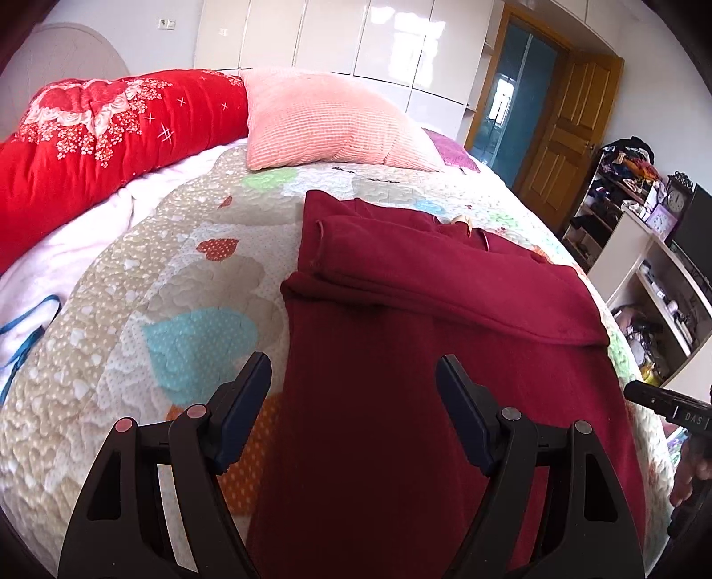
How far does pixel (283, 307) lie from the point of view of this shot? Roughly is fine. 8 inches
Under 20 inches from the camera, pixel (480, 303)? yes
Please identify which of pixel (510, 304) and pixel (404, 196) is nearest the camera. pixel (510, 304)
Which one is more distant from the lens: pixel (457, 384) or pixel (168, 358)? pixel (168, 358)
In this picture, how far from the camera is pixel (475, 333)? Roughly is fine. 8 inches
